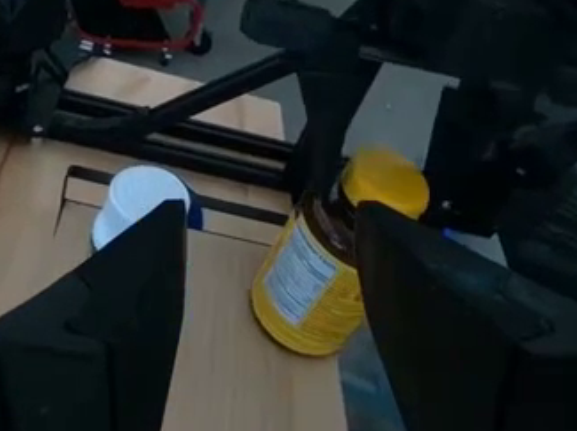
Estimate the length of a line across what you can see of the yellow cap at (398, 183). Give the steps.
True size ≈ 4.8 cm
Opposite edges: (345, 171), (428, 190)
Apparent size = √((428 − 345)² + (190 − 171)²) = 85 px
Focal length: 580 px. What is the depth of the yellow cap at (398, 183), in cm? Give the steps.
Distance from the camera = focal length × true size / apparent size = 580 × 4.8 / 85 = 32.8 cm
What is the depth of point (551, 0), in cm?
23.7
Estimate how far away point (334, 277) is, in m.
0.316
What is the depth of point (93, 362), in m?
0.054
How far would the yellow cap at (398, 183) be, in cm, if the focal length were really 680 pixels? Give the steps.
Distance from the camera = focal length × true size / apparent size = 680 × 4.8 / 85 = 38.4 cm
